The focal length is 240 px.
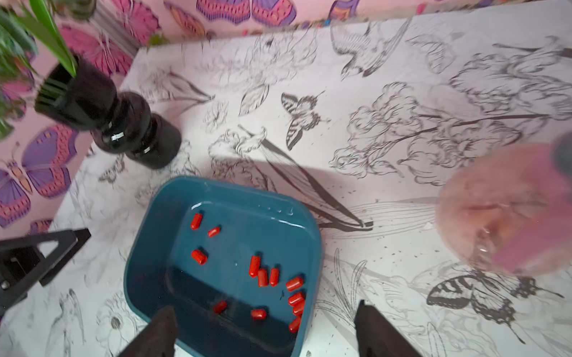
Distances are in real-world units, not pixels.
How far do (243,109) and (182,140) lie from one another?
0.132m

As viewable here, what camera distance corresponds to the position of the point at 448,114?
28.8 centimetres

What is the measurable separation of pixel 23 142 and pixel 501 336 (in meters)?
0.846

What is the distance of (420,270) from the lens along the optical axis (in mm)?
246

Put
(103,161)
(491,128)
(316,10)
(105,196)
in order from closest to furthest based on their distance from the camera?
(491,128)
(316,10)
(105,196)
(103,161)

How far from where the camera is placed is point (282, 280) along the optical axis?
0.936 ft

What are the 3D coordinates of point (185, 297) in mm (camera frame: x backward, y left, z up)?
(-320, 139, -152)

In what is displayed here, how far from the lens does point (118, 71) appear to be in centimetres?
65.5

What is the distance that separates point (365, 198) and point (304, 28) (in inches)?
12.26

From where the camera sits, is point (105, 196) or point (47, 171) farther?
point (47, 171)

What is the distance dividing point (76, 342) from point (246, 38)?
581 mm

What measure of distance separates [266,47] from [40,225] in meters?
0.669

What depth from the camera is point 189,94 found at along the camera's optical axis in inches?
18.82

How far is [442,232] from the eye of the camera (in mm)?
250

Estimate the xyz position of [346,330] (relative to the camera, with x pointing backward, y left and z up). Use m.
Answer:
(-0.249, -0.061, -0.144)

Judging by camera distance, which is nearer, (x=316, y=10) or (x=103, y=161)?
(x=316, y=10)

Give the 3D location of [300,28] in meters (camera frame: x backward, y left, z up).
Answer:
(-0.443, -0.025, 0.251)

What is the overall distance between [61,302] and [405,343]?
1.938 ft

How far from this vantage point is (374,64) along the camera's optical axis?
1.127ft

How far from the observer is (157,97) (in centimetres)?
51.8

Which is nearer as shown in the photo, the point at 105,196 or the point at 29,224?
the point at 105,196

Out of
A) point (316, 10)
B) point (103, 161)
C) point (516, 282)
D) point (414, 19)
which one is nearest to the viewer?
point (516, 282)

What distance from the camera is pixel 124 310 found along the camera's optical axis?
0.357 m
